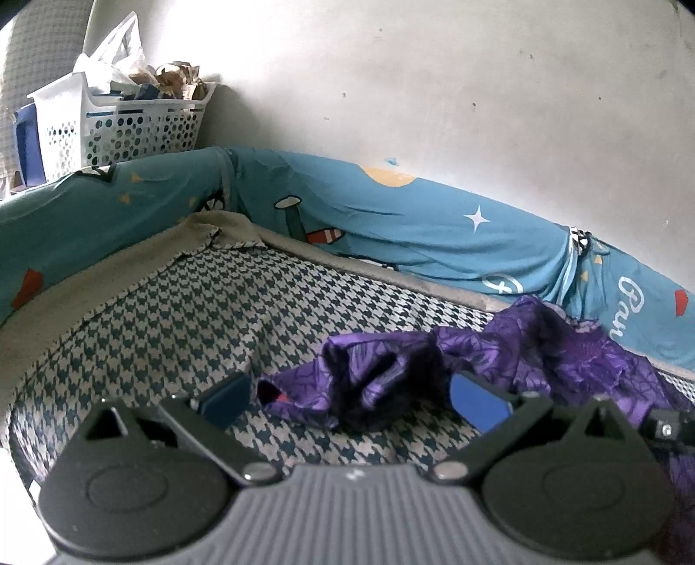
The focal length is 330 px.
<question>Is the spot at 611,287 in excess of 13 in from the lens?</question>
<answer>yes</answer>
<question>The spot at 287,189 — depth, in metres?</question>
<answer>0.590 m</answer>
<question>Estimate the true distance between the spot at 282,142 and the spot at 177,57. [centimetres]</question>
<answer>47.0 cm</answer>
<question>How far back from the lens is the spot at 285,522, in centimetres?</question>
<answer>4.6 cm</answer>
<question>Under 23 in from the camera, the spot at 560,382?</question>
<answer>yes</answer>
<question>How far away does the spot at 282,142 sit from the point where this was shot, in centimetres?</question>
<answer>65.0 cm</answer>
